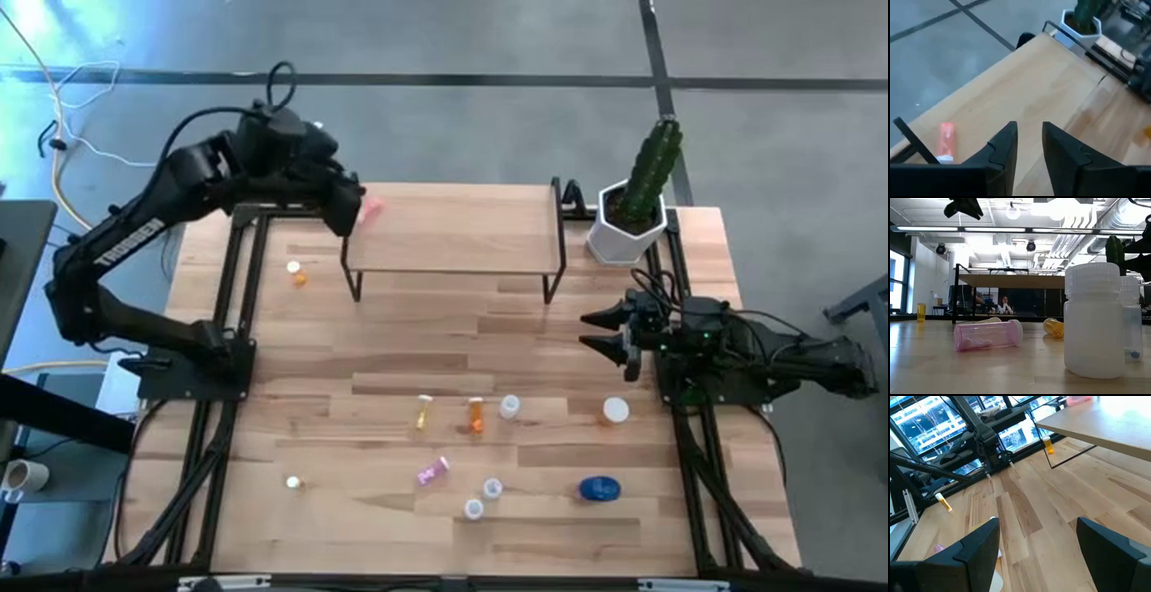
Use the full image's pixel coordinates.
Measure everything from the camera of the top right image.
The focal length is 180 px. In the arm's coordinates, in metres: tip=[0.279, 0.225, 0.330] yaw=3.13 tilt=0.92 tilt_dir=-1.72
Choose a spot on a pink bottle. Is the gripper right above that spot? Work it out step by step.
Pink bottle: at (946, 140)
Going straight down, the gripper lands at: (1000, 178)
Offset right in the image ≈ -0.093 m
Offset up in the image ≈ 0.054 m
Image right, in the arm's axes = (cos(yaw), sin(yaw)) = (cos(3.13), sin(3.13)) = (-1.000, 0.012)
Image up, in the arm's axes = (-sin(yaw), cos(yaw)) = (-0.012, -1.000)
Move = offset right · image right + offset up · image up = -0.093 · (-1.000, 0.012) + 0.054 · (-0.012, -1.000) = (0.092, -0.055) m
Target = tip + move = (0.279, 0.225) + (0.092, -0.055) = (0.371, 0.170) m
Length of the move = √(0.092² + (-0.055)²) = 0.107 m
Lined up (within 0.02 m)? 0.107 ≥ 0.02, so no
